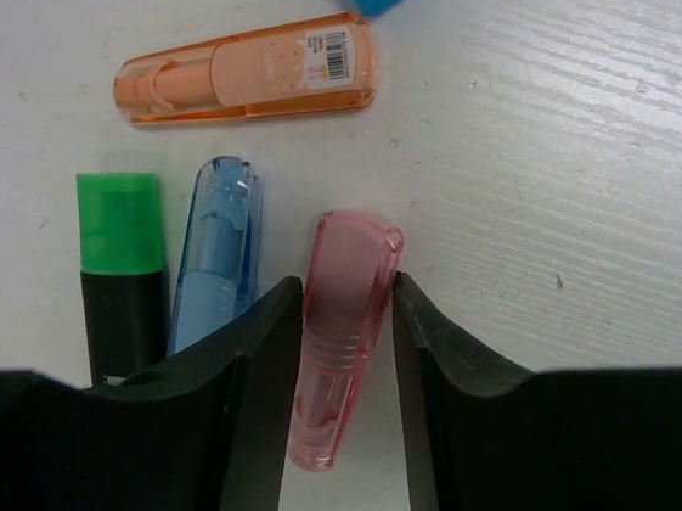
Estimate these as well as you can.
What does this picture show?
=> A dark gripper reaches toward colourful pen-like items lying on a pale surface.
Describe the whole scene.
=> Several pen-like items lie on a pale, slightly marked surface, including translucent orange, blue and pink ones and a black one with a green cap. Two dark gripper fingers come in from the bottom of the view, on either side of the pink item. Part of another blue object shows at the top edge.
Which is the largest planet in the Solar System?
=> Jupiter
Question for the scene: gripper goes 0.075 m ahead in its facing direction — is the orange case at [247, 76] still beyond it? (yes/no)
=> no
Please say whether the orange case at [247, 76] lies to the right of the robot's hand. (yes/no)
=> no
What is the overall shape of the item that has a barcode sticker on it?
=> Long with rounded ends
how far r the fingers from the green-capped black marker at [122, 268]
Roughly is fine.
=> 0.07 m
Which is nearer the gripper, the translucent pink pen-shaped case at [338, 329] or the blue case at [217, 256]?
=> the translucent pink pen-shaped case
